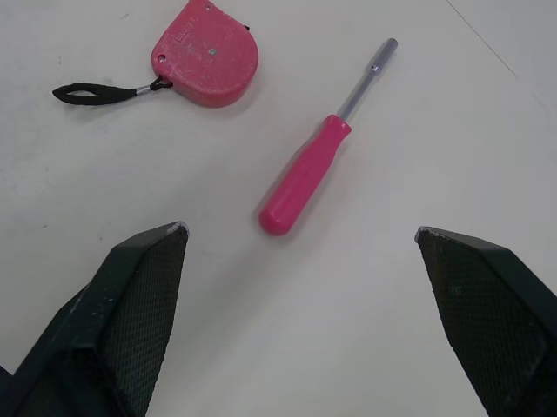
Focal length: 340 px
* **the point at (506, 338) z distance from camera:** 6.4 cm
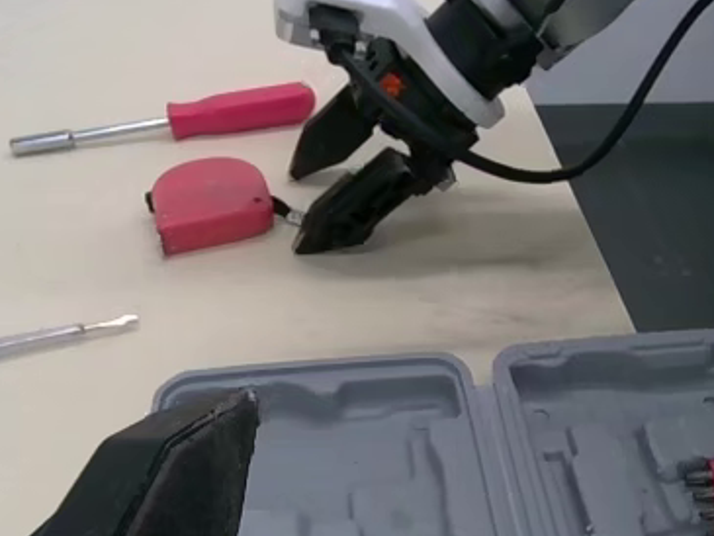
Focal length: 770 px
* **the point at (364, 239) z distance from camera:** 39.3 cm
